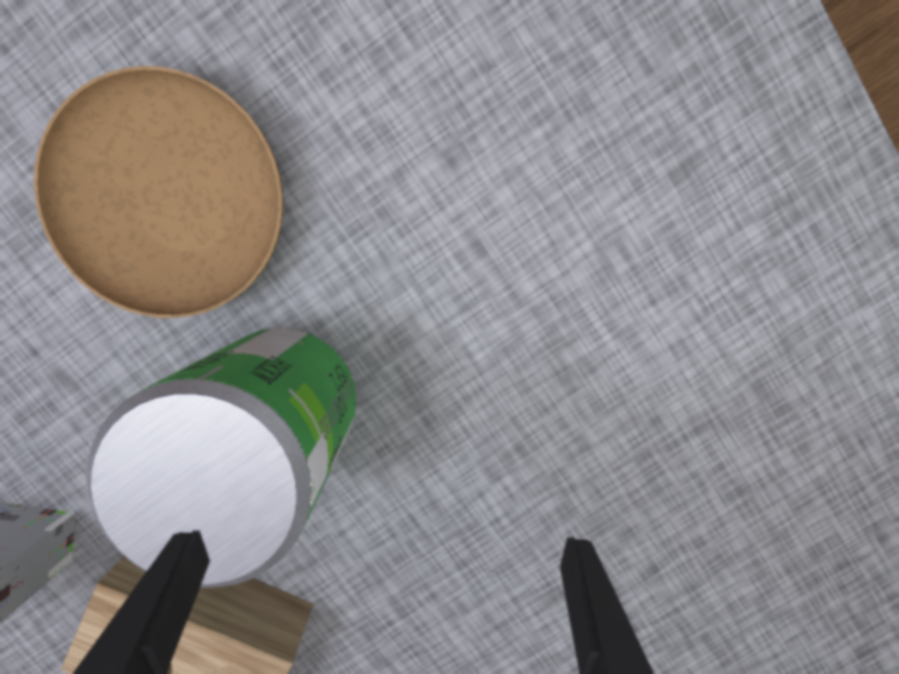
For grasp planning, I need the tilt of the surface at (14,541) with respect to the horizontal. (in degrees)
90
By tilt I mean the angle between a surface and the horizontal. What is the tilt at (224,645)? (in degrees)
2
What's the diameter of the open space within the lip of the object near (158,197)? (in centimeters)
10.4
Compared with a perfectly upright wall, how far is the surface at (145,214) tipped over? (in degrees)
89
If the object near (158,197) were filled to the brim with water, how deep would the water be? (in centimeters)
2.5
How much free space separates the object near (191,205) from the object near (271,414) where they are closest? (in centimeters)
1.7
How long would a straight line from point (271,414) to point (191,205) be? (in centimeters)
14.2
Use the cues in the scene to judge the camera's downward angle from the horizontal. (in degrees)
80
